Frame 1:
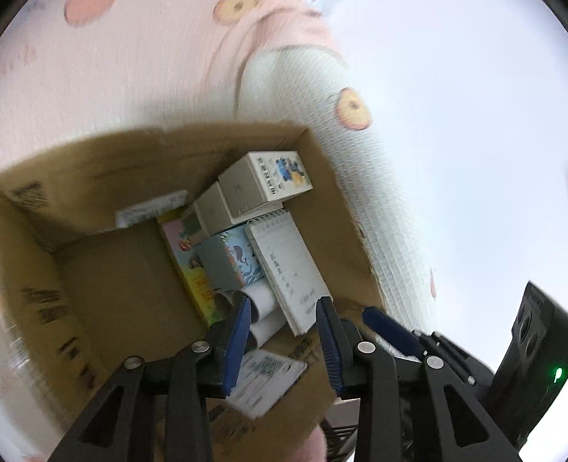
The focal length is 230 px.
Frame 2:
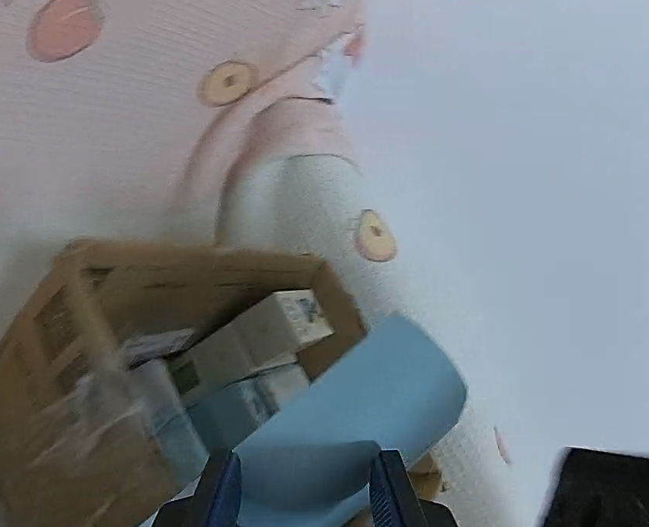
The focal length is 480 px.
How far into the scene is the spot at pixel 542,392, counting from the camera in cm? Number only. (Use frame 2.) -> 51.5
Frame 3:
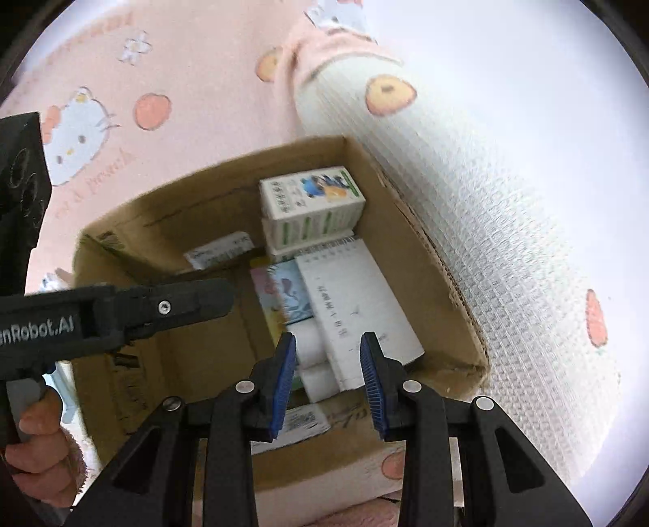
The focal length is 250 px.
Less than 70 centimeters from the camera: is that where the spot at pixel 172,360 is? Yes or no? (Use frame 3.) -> yes
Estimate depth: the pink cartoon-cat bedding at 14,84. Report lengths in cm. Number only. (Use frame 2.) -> 31.1
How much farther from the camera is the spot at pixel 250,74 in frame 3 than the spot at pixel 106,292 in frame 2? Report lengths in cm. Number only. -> 4.1
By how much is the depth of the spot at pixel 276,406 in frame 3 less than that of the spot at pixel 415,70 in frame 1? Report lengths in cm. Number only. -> 20.9
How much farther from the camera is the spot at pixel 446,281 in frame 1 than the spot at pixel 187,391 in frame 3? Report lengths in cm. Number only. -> 5.8
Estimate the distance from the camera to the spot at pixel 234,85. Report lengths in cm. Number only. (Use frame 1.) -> 30.4
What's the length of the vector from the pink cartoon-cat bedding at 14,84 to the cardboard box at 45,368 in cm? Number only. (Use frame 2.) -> 25.6
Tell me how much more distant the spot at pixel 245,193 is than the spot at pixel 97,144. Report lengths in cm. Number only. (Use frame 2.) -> 8.2
